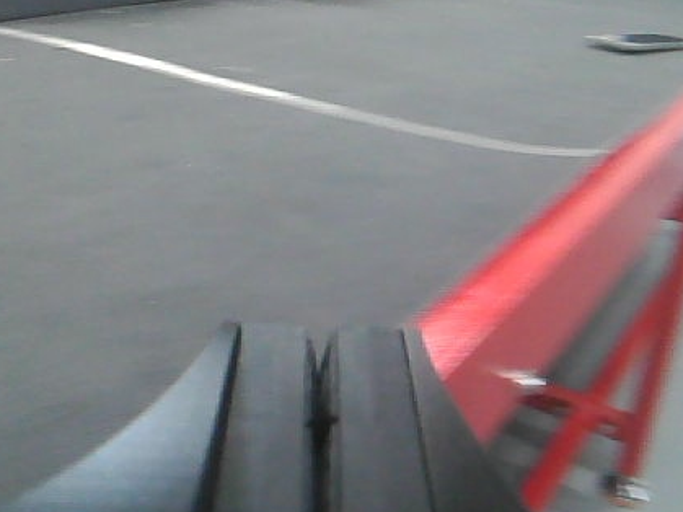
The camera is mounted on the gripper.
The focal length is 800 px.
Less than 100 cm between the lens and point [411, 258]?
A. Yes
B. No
A
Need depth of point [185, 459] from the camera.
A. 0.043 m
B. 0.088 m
B
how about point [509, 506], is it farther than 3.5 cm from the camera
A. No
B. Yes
B
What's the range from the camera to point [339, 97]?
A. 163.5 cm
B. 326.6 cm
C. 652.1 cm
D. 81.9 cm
D
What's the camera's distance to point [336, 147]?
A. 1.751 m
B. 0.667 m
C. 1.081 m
B
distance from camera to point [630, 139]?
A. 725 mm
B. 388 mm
A
